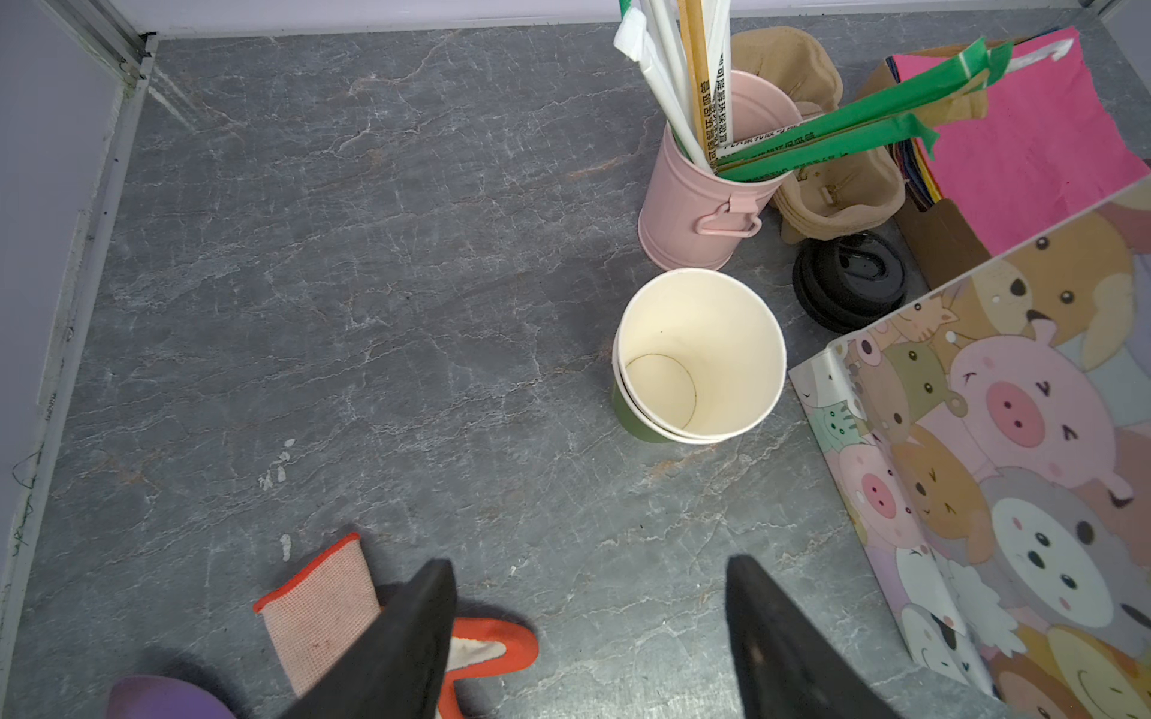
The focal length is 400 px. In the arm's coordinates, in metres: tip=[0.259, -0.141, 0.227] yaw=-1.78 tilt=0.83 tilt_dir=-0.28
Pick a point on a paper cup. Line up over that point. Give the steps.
Paper cup: at (701, 355)
Spot straight below the gripper: (557, 537)
Offset right in the image: about 0.099 m
Offset up in the image: about 0.114 m
Image right, in the arm's axes = (cos(yaw), sin(yaw)) = (cos(-1.78), sin(-1.78)) = (-0.208, -0.978)
Image up, in the arm's axes = (-sin(yaw), cos(yaw)) = (0.978, -0.208)
Move = offset right * image right + offset up * image up = 0.099 * (-0.208, -0.978) + 0.114 * (0.978, -0.208) = (0.091, -0.121) m
New position = tip + move = (0.259, -0.141) + (0.091, -0.121) = (0.350, -0.262) m
Distance to move = sqrt(0.091^2 + (-0.121)^2) = 0.151 m
Lined up before moving (within 0.02 m)? 0.151 >= 0.02, so no
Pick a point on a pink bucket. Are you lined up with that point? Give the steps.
Pink bucket: at (701, 211)
Spot straight below the gripper: (557, 537)
Offset right in the image: about 0.097 m
Offset up in the image: about 0.203 m
Image right, in the arm's axes = (cos(yaw), sin(yaw)) = (cos(-1.78), sin(-1.78)) = (-0.208, -0.978)
Image up, in the arm's axes = (-sin(yaw), cos(yaw)) = (0.978, -0.208)
Move = offset right * image right + offset up * image up = 0.097 * (-0.208, -0.978) + 0.203 * (0.978, -0.208) = (0.178, -0.137) m
New position = tip + move = (0.259, -0.141) + (0.178, -0.137) = (0.437, -0.278) m
Distance to move = sqrt(0.178^2 + (-0.137)^2) = 0.225 m
Lined up (within 0.02 m)? 0.225 >= 0.02, so no
